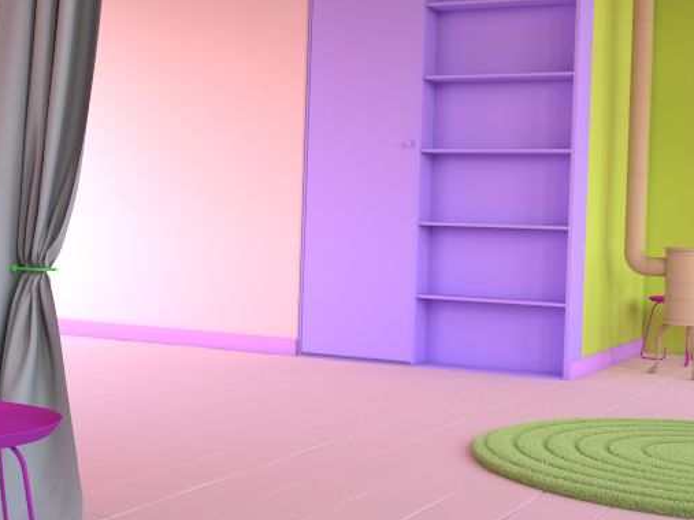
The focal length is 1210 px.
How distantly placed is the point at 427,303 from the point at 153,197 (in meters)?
2.16

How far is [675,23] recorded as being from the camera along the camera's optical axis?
933 cm

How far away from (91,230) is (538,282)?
336 cm

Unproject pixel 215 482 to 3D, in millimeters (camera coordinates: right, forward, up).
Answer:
(-460, 4237, -776)

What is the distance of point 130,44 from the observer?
8.80 meters

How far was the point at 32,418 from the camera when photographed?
2.88 m

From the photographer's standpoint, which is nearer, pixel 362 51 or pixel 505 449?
pixel 505 449

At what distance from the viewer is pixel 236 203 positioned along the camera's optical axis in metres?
8.45

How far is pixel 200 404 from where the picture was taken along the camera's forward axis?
596cm

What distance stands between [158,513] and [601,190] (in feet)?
16.5

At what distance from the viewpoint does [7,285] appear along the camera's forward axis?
3492mm

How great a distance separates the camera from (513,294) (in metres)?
7.86

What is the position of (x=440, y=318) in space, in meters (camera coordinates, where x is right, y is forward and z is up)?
(0.61, 8.07, -0.38)

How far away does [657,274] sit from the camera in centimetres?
801

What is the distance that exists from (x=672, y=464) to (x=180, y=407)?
2357 mm

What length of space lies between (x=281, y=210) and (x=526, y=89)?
1.82 metres

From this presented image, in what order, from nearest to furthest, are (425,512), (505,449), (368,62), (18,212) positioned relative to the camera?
(18,212), (425,512), (505,449), (368,62)

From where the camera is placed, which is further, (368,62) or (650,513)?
(368,62)

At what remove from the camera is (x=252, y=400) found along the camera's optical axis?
20.2 feet

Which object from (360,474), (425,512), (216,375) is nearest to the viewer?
(425,512)

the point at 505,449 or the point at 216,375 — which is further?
the point at 216,375

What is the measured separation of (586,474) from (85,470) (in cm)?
179

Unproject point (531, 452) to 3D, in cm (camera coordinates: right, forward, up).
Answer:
(71, 478, -74)
